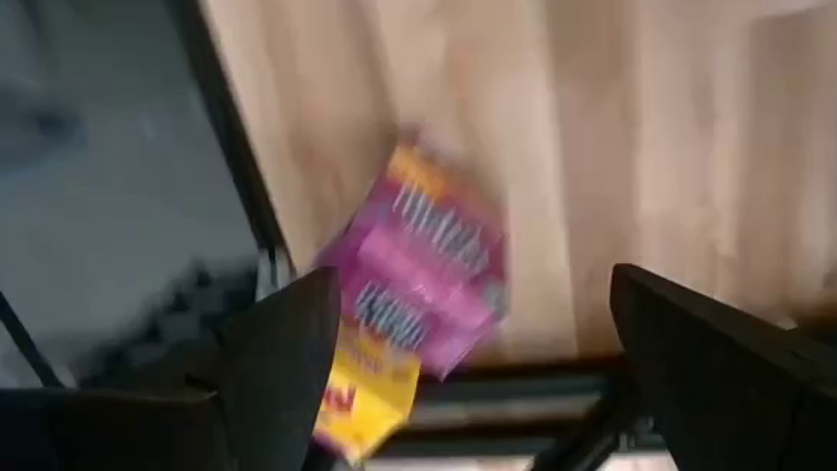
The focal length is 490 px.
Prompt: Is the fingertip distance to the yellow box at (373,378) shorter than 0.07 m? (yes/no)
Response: no

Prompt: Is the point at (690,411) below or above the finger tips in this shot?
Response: below

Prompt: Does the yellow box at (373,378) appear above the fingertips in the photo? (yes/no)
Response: no

